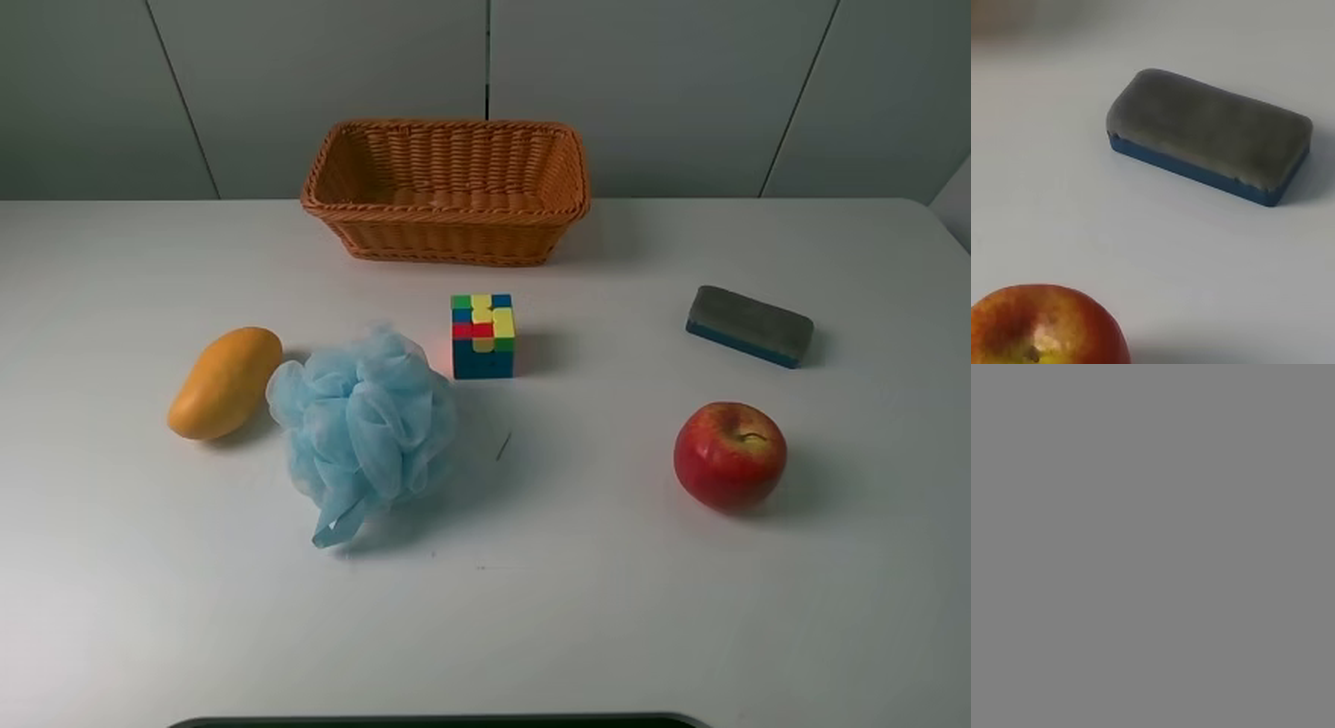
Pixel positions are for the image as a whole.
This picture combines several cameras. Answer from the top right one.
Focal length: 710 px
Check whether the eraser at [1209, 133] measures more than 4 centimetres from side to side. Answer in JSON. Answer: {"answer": true}
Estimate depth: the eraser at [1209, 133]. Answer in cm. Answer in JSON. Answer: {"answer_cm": 42.3}
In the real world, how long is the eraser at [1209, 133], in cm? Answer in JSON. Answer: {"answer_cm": 12.1}
